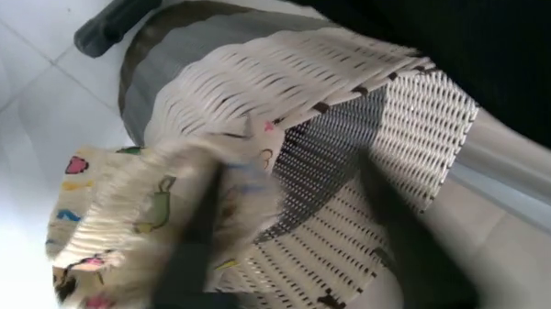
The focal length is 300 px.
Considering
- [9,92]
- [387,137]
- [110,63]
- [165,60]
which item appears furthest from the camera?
[387,137]

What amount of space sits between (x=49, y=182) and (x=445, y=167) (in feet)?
2.294

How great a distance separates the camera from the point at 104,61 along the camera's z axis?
47.9 centimetres

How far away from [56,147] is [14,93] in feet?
0.343

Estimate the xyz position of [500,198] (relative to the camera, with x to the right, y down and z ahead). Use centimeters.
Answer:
(76.6, 15.1, 101.7)

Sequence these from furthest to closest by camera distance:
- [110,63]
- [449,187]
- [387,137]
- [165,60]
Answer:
[449,187] → [387,137] → [110,63] → [165,60]

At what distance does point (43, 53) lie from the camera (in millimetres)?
422

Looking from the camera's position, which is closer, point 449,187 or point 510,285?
point 510,285

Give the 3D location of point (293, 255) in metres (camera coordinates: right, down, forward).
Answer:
(0.026, 0.148, 0.434)

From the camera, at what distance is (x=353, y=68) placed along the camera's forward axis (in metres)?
0.204

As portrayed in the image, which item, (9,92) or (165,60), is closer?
(165,60)

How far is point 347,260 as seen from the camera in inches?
17.16

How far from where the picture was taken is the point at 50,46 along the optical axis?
0.423m

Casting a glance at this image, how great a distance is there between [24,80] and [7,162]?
137 mm

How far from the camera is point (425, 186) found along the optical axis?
540 mm

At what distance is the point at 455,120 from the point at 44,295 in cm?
84.8

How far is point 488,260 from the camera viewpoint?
3.084 ft

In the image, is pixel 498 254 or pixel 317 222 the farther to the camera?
pixel 498 254

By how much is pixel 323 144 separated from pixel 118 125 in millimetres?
408

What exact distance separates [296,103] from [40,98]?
1.516 feet

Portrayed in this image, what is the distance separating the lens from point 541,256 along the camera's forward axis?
2.967 ft

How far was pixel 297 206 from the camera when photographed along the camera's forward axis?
53.7 cm

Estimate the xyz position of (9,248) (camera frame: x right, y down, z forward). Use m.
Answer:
(-0.477, 0.168, 0.515)
